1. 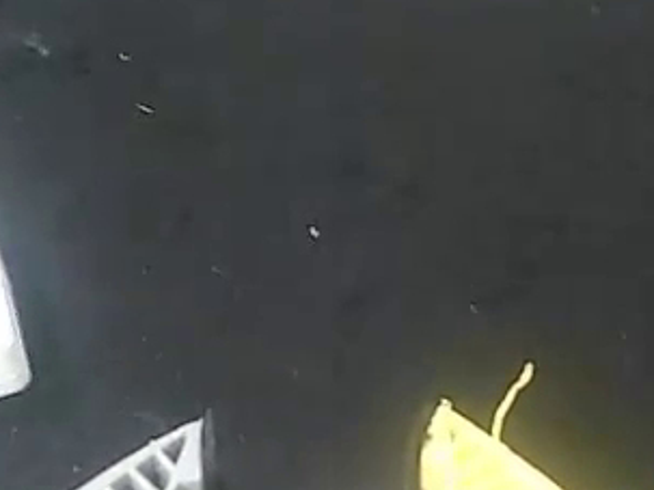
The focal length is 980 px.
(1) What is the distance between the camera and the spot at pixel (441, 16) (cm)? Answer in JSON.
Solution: {"answer_cm": 31.7}
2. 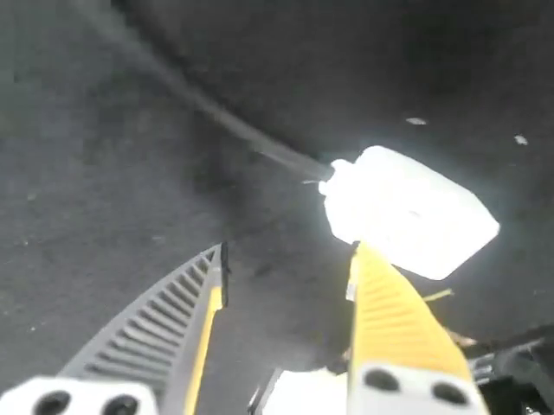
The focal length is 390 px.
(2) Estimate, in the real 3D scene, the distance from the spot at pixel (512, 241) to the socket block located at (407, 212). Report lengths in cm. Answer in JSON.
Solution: {"answer_cm": 5.5}
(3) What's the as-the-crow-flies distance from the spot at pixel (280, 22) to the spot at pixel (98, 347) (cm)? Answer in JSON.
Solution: {"answer_cm": 8.7}
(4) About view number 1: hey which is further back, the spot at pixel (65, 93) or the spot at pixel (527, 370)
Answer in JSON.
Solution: {"answer": "spot at pixel (65, 93)"}
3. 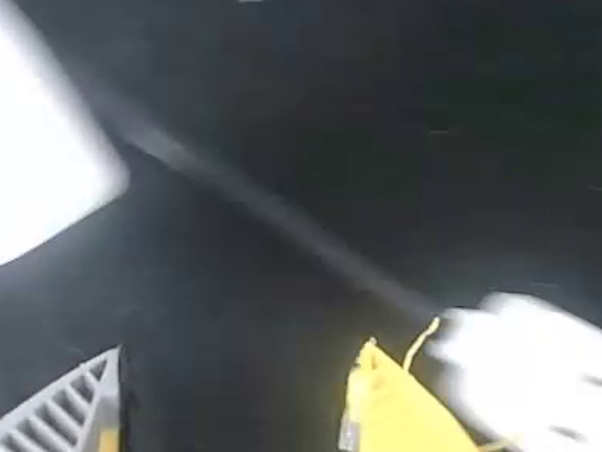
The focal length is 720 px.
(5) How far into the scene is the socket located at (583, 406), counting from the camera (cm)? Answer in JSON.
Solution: {"answer_cm": 15.9}
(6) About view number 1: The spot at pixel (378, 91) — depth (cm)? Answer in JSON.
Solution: {"answer_cm": 29.8}
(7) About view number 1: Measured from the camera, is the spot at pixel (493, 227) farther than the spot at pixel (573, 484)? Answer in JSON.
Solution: {"answer": true}
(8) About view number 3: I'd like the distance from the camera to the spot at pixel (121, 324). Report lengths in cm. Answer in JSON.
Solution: {"answer_cm": 15.8}
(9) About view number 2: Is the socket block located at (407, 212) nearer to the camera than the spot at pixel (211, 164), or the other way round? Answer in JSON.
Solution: {"answer": "spot at pixel (211, 164)"}
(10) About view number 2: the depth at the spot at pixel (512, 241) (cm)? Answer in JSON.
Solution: {"answer_cm": 16.1}
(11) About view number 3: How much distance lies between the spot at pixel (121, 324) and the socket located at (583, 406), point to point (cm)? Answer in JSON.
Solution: {"answer_cm": 10.0}
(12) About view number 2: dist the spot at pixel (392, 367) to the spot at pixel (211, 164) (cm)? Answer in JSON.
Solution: {"answer_cm": 7.4}
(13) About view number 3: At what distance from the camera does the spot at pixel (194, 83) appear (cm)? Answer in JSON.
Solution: {"answer_cm": 15.8}
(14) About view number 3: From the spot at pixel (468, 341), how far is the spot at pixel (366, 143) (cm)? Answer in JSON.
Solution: {"answer_cm": 4.9}
